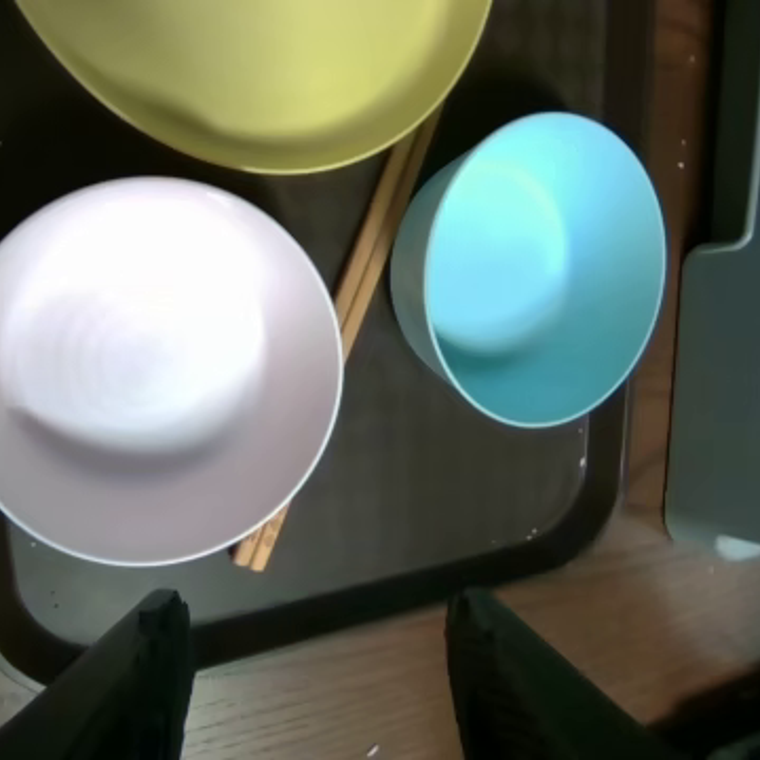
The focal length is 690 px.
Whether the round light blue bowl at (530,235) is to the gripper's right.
Yes
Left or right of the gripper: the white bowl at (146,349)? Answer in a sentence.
The lateral correction needed for the white bowl at (146,349) is to the left.
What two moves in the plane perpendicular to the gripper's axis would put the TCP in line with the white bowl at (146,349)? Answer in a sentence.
Aligning the claw with the white bowl at (146,349) in the end effector's frame takes 0.060 meters to the left and 0.026 meters down.
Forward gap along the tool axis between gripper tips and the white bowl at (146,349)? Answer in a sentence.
In the gripper's forward direction, the gap from the tips to the white bowl at (146,349) measures 0.157 meters.
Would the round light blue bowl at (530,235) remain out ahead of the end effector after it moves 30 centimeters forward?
No
